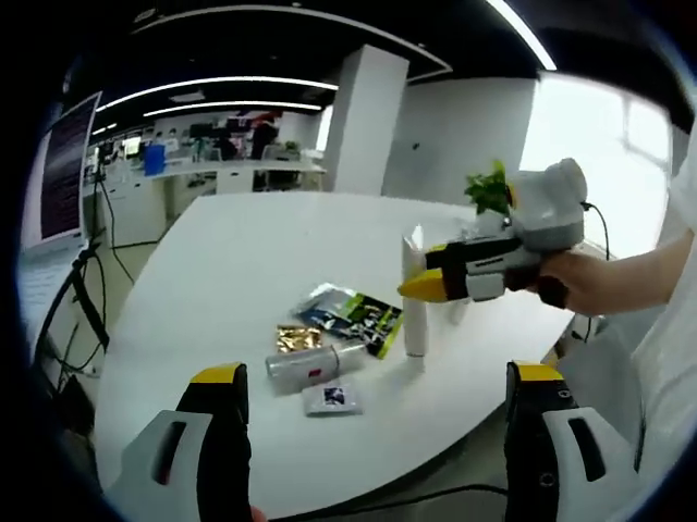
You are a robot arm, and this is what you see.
deeper object, the small white sachet at 332,398 vs the spot at 475,334:
The spot at 475,334.
the dark sachet at 357,313 range from camera:
36 cm.
the silver bottle at 310,365 distance from the spot at 367,90:
300 cm.
the small white sachet at 332,398 distance from the dark sachet at 357,313:
16 cm.
the white table at 218,271 camera range:
39 cm.
camera depth of the gold sachet at 297,336:
30 cm.
